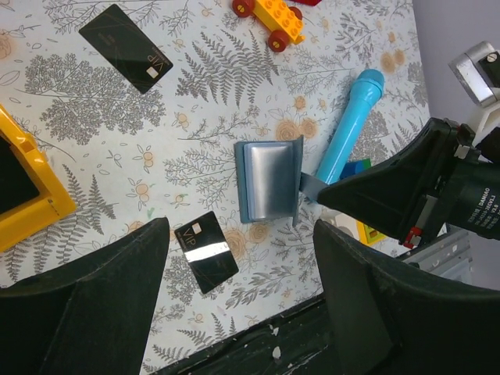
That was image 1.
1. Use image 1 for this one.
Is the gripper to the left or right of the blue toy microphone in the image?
left
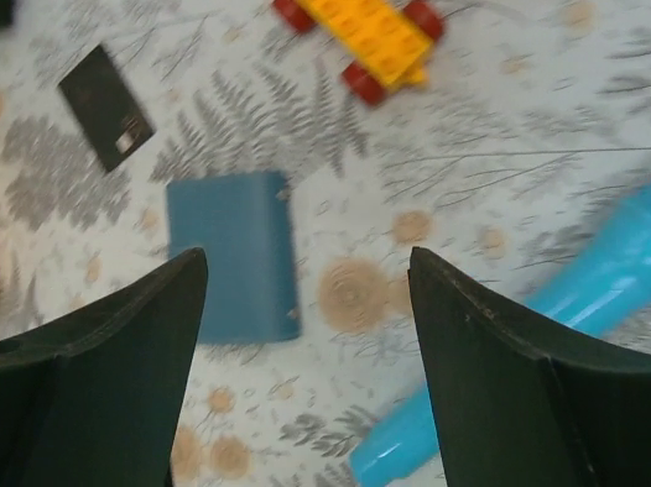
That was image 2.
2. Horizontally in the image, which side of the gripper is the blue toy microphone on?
right
